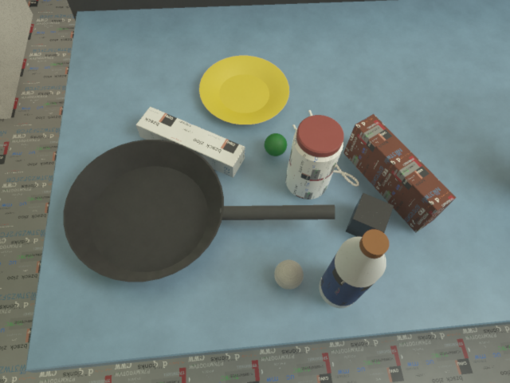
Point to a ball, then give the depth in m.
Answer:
(275, 144), 0.707 m

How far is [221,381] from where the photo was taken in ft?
3.876

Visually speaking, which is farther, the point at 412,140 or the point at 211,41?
the point at 211,41

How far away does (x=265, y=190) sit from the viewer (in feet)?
2.318

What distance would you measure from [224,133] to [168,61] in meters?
0.208

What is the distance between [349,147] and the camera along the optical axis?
2.365 feet

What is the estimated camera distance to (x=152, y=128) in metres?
0.712

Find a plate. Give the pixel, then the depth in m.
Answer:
(244, 89), 0.803 m

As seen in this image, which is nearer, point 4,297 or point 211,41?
point 211,41

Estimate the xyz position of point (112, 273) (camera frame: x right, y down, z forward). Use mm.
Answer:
(-202, 116, 596)

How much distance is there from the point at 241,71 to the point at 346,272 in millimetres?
481

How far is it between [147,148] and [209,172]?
0.116 meters

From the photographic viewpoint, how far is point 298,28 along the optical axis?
895 millimetres

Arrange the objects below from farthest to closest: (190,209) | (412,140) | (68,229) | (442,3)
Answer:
(442,3), (412,140), (190,209), (68,229)

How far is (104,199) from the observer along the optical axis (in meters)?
0.683

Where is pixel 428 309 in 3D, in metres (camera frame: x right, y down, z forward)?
(0.257, 0.176, 0.622)

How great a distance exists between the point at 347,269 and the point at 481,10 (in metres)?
0.779

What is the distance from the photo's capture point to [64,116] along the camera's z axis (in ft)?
2.504

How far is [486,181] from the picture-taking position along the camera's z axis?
731mm
